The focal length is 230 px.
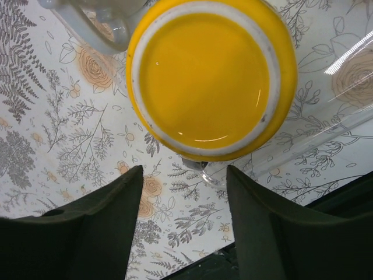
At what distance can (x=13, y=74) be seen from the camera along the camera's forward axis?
0.26 m

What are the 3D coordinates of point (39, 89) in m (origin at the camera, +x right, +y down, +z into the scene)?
(-0.167, -0.060, 0.258)

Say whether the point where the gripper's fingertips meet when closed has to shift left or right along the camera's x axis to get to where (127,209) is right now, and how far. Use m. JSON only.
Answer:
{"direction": "left", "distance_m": 0.029}

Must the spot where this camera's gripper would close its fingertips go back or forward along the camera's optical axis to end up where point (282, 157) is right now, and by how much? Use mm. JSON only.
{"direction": "forward", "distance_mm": 48}

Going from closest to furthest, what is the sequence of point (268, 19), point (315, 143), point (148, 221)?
point (268, 19), point (315, 143), point (148, 221)

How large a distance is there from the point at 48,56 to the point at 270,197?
0.825 ft

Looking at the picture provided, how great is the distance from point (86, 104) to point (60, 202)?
192 millimetres

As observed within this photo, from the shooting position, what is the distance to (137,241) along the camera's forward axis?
1.080 feet

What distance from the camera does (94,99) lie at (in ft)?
0.78

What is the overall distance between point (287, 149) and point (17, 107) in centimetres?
31.6

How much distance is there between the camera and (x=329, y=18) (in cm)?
14.4

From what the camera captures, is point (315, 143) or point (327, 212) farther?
point (327, 212)

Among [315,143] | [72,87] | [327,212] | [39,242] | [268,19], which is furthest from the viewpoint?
[72,87]

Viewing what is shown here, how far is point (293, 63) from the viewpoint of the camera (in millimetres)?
91

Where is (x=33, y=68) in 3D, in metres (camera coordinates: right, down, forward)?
(-0.167, -0.081, 0.247)

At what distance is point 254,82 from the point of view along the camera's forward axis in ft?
0.31

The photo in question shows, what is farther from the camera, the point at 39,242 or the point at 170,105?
the point at 170,105

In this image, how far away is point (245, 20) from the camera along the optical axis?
0.281 feet

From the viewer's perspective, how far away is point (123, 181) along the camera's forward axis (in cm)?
11.5

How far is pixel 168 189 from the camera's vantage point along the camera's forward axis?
26.1 centimetres

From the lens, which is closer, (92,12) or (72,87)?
(92,12)

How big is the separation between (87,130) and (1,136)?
16.4cm

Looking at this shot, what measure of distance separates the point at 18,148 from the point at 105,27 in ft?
0.79

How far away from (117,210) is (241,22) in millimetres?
93

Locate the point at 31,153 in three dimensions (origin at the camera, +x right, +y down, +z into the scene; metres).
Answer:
(-0.220, 0.015, 0.320)

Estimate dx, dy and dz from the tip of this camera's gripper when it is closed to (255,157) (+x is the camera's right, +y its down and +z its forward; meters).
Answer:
(0.063, -0.006, 0.057)

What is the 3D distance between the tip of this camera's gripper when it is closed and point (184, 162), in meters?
0.09
